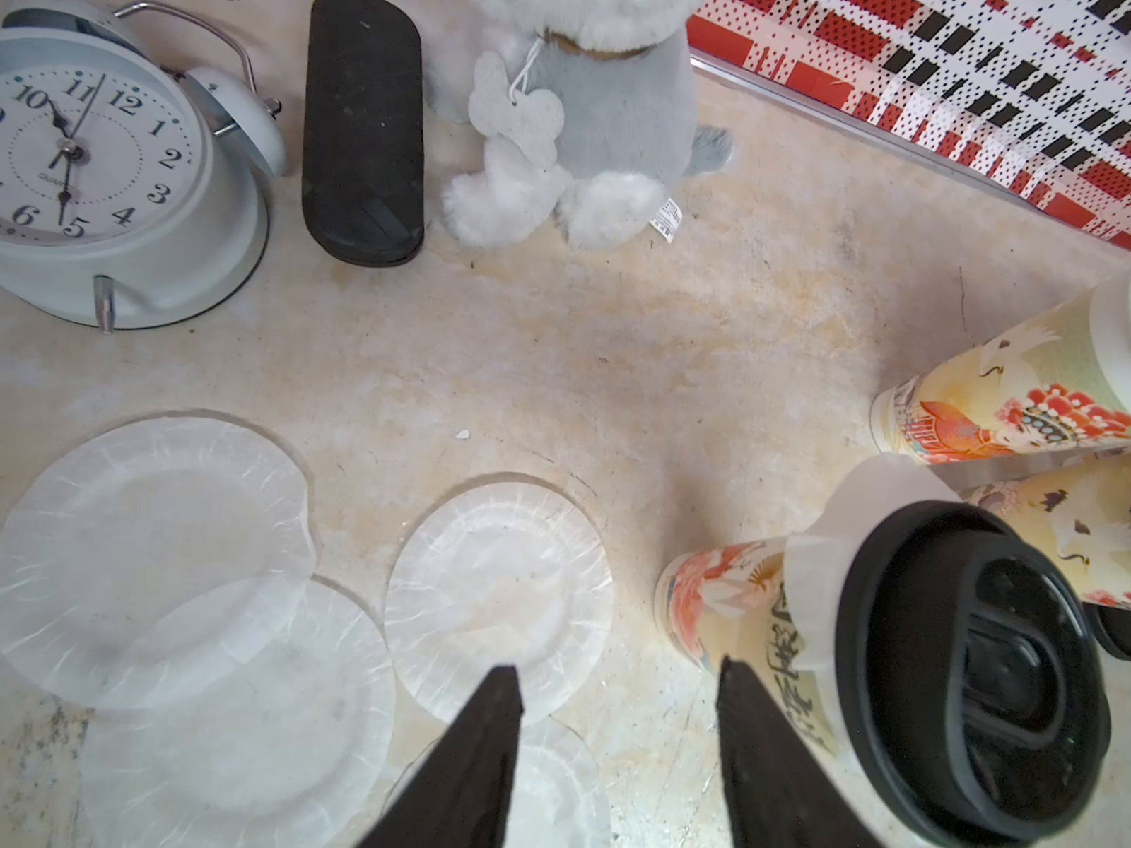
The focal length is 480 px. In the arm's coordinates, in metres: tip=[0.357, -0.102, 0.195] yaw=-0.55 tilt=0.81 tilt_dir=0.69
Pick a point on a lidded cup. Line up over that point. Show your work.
Lidded cup: pixel (737, 608)
Where the gripper would land: (507, 613)
Gap right in the image: about 0.082 m
Gap up in the image: about 0.007 m
Image right, in the arm's axes = (cos(yaw), sin(yaw)) = (cos(-0.55), sin(-0.55)) = (0.853, -0.523)
Image up, in the arm's axes = (-sin(yaw), cos(yaw)) = (0.523, 0.853)
Move = gap right * image right + gap up * image up = 0.082 * (0.853, -0.523) + 0.007 * (0.523, 0.853) = (0.074, -0.037) m
New position = tip + move = (0.357, -0.102) + (0.074, -0.037) = (0.431, -0.139) m
Distance to move = sqrt(0.074^2 + (-0.037)^2) = 0.083 m
Lined up before the move (within 0.02 m)? 0.083 >= 0.02, so no
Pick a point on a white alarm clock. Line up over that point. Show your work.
White alarm clock: pixel (69, 155)
Where the gripper would land: (507, 613)
Gap right in the image: about -0.201 m
Gap up in the image: about 0.182 m
Image right, in the arm's axes = (cos(yaw), sin(yaw)) = (cos(-0.55), sin(-0.55)) = (0.853, -0.523)
Image up, in the arm's axes = (-sin(yaw), cos(yaw)) = (0.523, 0.853)
Move = gap right * image right + gap up * image up = -0.201 * (0.853, -0.523) + 0.182 * (0.523, 0.853) = (-0.076, 0.260) m
New position = tip + move = (0.357, -0.102) + (-0.076, 0.260) = (0.281, 0.158) m
Distance to move = sqrt((-0.076)^2 + 0.260^2) = 0.271 m
Lined up before the move (within 0.02 m)? 0.271 >= 0.02, so no
